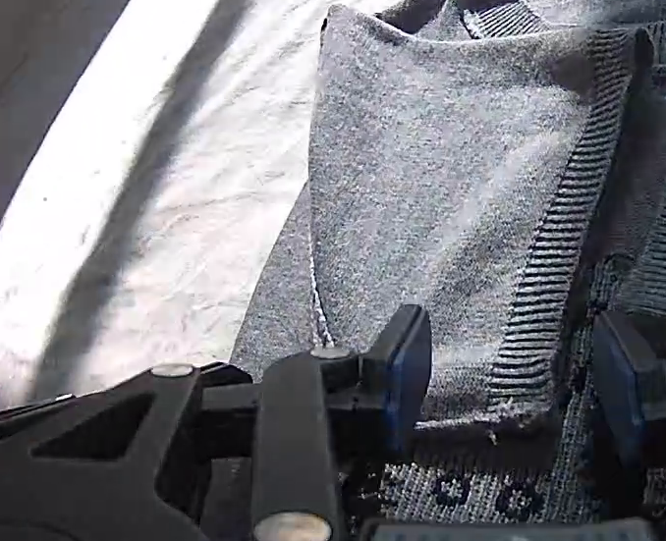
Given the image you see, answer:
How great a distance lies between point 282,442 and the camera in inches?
3.23

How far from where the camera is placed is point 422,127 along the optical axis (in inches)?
10.99

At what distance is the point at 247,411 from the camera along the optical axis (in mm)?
95

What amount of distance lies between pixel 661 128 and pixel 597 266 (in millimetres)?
50

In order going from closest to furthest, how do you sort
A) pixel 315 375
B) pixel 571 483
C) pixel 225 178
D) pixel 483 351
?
pixel 315 375 < pixel 571 483 < pixel 483 351 < pixel 225 178

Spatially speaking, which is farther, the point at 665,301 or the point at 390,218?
the point at 390,218

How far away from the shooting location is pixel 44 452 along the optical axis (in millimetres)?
77

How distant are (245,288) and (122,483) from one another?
0.24 meters

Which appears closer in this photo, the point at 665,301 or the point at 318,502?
the point at 318,502

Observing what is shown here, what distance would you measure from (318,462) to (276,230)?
245 mm

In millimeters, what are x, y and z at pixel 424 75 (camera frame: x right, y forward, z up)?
(38, 296, 82)

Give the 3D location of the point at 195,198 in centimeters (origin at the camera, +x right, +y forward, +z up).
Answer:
(-7.4, 38.8, 3.6)

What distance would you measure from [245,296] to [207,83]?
0.21 meters

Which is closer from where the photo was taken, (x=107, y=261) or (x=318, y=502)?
(x=318, y=502)

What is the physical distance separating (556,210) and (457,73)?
92 millimetres

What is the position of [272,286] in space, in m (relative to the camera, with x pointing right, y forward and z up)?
(-0.025, 0.296, -0.007)

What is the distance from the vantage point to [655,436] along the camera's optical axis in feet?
0.28

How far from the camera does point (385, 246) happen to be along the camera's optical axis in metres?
0.26

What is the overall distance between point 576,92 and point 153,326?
0.741 ft

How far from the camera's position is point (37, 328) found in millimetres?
456

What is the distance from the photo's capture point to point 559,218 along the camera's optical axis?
0.692 feet

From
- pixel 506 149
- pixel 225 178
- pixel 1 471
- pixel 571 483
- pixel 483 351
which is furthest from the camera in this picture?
pixel 225 178

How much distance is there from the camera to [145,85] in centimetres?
55.1
